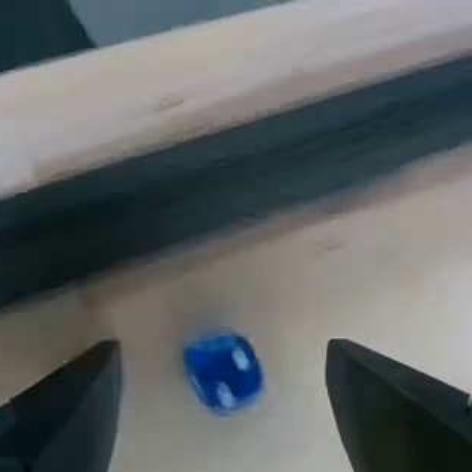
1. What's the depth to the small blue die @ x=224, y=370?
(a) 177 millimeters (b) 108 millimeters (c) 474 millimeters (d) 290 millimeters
(b) 108 millimeters
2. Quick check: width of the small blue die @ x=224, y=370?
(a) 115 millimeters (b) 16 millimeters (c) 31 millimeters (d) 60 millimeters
(b) 16 millimeters
